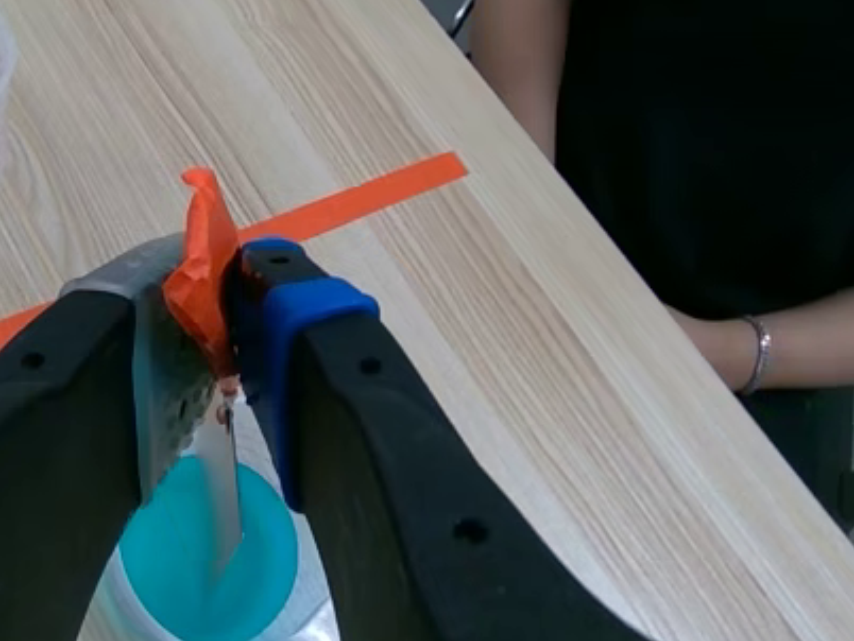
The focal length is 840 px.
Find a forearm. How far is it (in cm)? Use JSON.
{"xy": [521, 9], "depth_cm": 70.1}
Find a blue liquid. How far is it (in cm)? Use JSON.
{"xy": [230, 610], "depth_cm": 34.3}
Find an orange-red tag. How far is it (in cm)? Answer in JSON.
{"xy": [192, 287], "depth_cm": 11.1}
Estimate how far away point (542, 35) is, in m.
0.704
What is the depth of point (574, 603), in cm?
6.0
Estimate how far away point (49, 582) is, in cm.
8.8
